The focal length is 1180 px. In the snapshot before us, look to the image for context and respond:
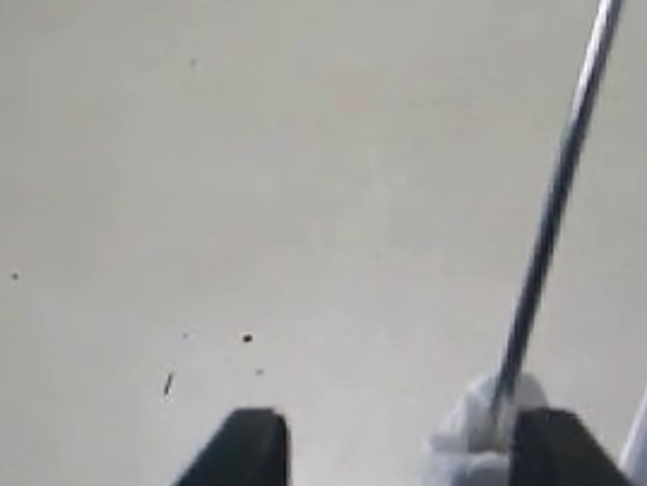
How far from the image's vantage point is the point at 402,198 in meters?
0.426

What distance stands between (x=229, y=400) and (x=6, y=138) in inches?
10.64

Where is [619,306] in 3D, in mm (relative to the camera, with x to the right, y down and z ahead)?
(87, 19, 347)

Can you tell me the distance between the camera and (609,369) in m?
0.341

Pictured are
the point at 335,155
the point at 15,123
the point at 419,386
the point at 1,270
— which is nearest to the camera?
the point at 419,386

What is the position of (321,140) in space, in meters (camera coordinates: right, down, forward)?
(-0.001, -0.041, 0.470)

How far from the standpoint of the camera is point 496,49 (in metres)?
0.423

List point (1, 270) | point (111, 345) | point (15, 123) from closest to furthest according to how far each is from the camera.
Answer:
point (111, 345) → point (1, 270) → point (15, 123)

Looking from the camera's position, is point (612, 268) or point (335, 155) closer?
point (612, 268)

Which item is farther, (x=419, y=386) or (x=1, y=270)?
(x=1, y=270)

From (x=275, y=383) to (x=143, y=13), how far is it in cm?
25.0

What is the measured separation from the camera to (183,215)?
513 mm

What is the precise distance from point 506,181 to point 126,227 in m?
0.208

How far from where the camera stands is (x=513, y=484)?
11.4cm

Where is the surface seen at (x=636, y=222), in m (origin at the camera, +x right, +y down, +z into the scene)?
(0.095, -0.006, 0.354)

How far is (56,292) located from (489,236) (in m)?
0.244

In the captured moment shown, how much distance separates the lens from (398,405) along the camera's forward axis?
15.39 inches

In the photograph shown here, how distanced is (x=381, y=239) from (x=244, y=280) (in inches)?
2.72

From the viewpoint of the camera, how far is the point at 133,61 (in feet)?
1.946

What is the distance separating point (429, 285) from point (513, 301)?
0.037 metres

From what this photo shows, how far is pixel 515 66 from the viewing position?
1.356 ft

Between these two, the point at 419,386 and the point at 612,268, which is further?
the point at 419,386

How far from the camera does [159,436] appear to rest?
0.467 m
